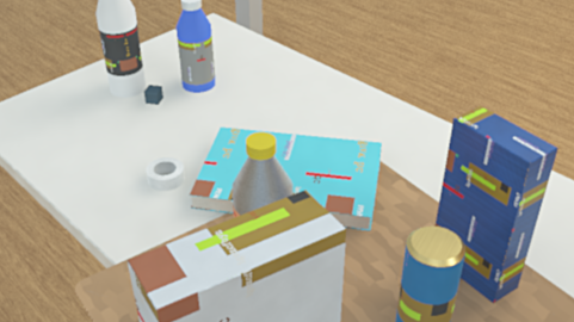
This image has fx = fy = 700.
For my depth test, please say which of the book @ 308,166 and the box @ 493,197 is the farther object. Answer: the book
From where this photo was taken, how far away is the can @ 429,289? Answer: 25.8 inches
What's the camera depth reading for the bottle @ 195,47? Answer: 42.5 inches
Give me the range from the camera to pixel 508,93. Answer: 93.0 inches
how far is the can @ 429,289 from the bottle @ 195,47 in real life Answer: 23.1 inches
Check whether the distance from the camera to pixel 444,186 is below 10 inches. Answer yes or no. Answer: no
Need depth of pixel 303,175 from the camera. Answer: 36.0 inches
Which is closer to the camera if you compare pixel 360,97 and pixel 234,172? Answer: pixel 234,172
